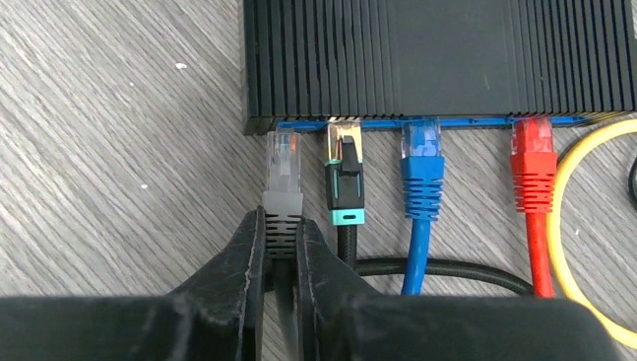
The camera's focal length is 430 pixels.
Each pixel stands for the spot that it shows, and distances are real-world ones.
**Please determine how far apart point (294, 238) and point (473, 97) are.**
approximately 77 mm

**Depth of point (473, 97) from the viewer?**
approximately 147 mm

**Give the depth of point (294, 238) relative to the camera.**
approximately 135 mm

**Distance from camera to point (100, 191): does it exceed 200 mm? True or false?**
false

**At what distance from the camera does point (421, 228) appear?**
approximately 153 mm

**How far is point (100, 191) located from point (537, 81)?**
approximately 156 mm

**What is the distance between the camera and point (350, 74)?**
approximately 139 mm

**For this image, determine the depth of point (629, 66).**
approximately 157 mm

